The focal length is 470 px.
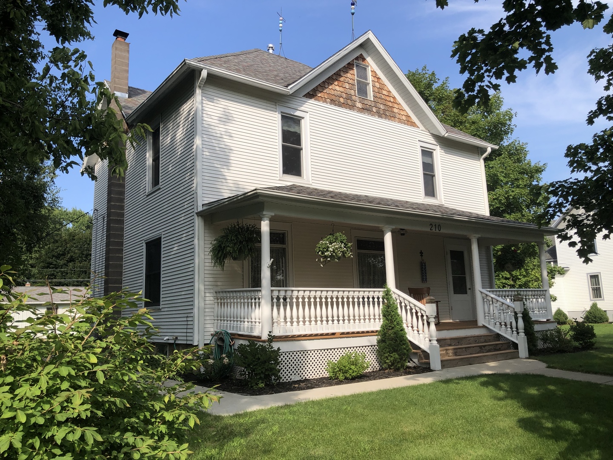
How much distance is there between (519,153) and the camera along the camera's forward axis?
2989 centimetres

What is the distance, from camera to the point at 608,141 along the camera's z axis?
7461 mm

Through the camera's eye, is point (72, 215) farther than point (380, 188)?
Yes

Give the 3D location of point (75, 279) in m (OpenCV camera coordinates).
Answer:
(-17.22, 3.70, 35.06)

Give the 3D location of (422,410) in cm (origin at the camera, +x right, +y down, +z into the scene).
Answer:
(160, 248, 647)

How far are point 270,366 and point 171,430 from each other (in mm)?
6002

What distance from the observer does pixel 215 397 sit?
308 cm

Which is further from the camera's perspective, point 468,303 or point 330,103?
point 468,303

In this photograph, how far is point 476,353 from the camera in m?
11.7

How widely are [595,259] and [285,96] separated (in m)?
26.9

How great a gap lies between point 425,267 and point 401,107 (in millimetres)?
5336

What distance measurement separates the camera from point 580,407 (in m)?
6.54

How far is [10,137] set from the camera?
6.09 metres

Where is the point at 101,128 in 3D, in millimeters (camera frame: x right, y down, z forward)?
(-2558, -1262, 5859)

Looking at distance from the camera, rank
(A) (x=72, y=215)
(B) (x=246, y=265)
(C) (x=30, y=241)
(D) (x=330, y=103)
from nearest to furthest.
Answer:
(B) (x=246, y=265) < (D) (x=330, y=103) < (C) (x=30, y=241) < (A) (x=72, y=215)

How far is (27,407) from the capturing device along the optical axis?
2.25m

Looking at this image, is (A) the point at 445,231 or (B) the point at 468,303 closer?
(A) the point at 445,231

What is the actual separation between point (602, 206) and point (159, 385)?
6.54m

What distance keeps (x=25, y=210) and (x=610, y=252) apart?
31442 mm

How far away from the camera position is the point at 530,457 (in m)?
4.66

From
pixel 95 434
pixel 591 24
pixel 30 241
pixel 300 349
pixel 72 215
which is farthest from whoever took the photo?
pixel 72 215

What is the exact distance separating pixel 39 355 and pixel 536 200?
690cm

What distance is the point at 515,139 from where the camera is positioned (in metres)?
30.3
